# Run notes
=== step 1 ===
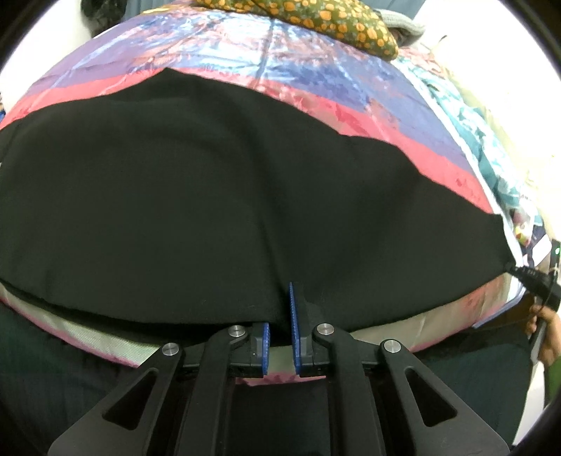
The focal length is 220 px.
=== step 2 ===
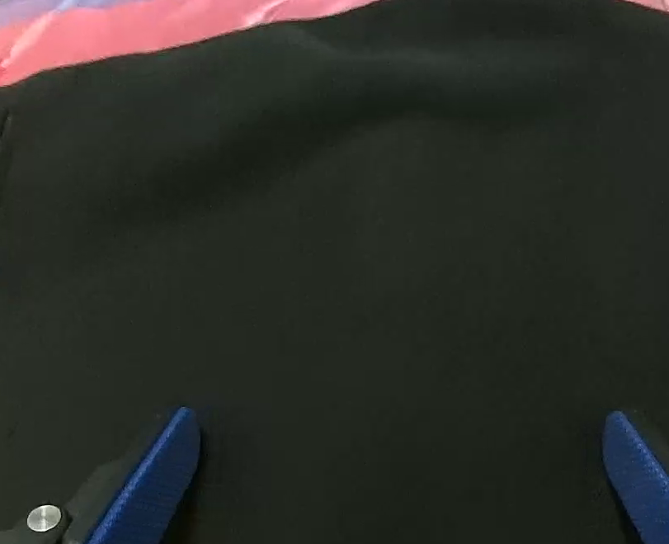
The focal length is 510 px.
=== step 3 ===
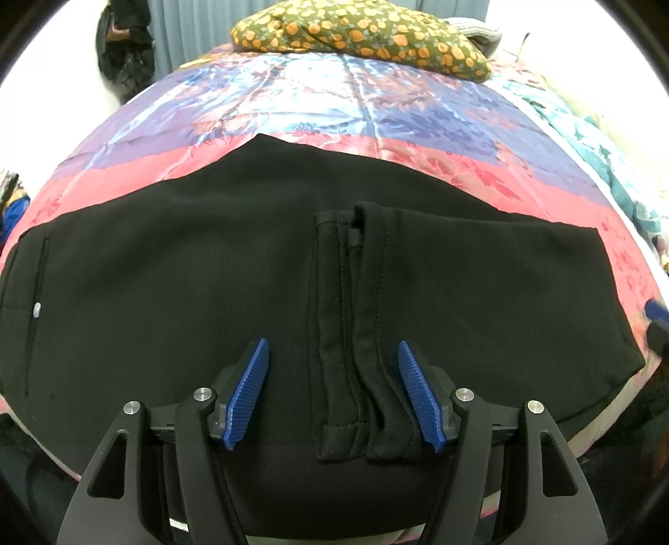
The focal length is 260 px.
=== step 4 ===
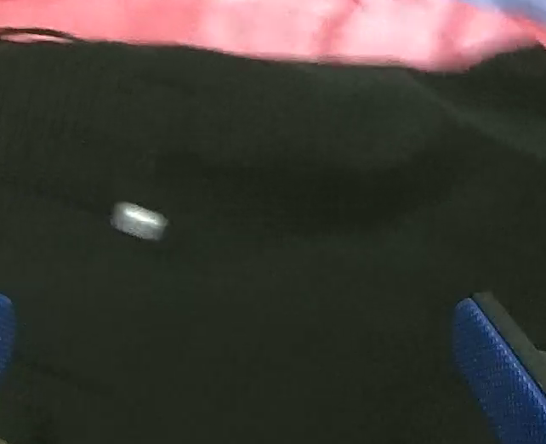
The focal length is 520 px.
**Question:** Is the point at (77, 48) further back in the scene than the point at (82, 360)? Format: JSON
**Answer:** {"result": true}

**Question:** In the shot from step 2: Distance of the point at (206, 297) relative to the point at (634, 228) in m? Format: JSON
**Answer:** {"result_m": 0.118}

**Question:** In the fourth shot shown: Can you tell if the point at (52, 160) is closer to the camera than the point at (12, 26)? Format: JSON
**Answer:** {"result": true}

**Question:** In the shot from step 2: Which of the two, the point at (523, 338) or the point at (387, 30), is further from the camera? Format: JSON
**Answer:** {"result": "point at (387, 30)"}

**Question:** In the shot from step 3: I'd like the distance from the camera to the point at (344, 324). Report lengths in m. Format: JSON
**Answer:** {"result_m": 0.109}

